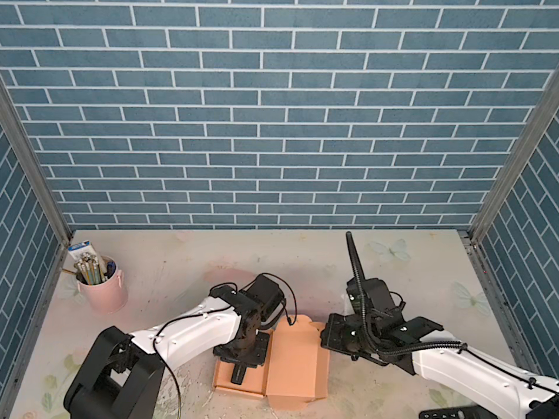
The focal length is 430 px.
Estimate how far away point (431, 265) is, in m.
1.192
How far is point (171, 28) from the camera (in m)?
0.847
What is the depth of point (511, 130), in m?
1.025
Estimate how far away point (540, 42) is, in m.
0.871
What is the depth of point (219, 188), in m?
1.147
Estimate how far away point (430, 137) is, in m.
1.042
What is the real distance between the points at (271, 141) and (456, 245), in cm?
61.1
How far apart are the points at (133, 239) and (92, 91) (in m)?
0.410
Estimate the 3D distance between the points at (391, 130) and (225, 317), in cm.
66.5
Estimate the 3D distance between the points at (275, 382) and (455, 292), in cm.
55.0
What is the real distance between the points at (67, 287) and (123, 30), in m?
0.625
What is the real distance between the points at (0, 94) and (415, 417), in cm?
111.0
